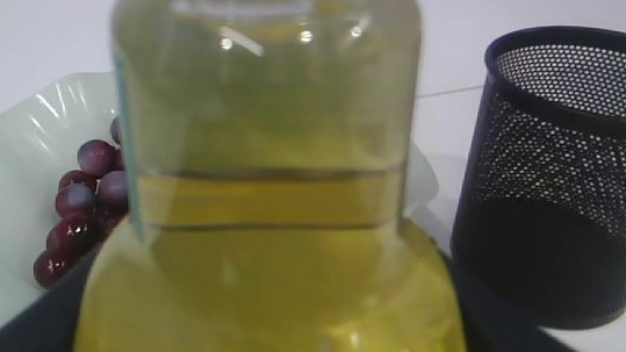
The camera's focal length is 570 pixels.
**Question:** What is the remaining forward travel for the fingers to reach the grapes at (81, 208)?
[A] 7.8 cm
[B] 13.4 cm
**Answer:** B

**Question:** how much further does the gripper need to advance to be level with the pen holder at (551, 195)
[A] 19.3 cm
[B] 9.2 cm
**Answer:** B

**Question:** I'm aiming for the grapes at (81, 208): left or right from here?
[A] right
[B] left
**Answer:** B

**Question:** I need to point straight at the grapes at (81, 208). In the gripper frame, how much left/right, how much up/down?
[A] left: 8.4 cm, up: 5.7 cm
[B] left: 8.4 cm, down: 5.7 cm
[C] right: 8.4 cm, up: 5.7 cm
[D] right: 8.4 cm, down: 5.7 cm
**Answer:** B

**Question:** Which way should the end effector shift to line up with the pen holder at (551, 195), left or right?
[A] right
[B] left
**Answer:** A

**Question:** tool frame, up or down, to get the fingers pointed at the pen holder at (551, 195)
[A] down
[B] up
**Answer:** A

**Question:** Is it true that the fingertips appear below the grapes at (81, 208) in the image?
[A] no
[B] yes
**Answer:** B

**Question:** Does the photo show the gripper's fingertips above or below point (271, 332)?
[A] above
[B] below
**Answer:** A

